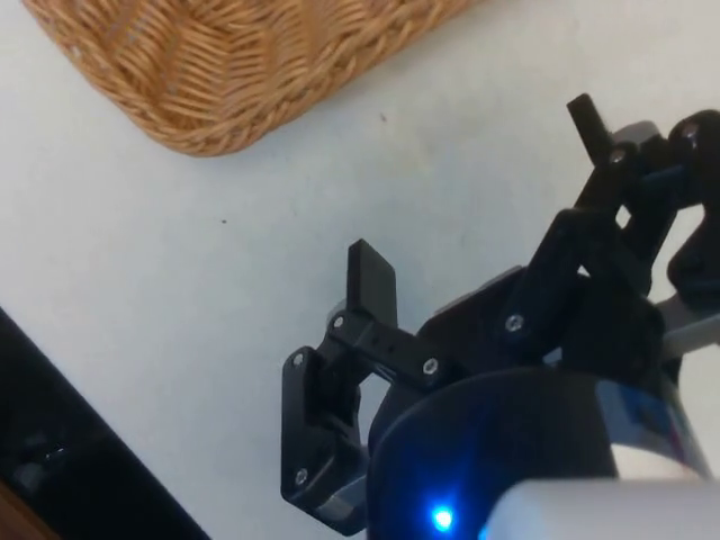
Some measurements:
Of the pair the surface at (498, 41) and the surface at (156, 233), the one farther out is the surface at (156, 233).
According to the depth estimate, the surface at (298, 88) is 280 millimetres from the camera.
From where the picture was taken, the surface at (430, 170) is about 360 millimetres away.
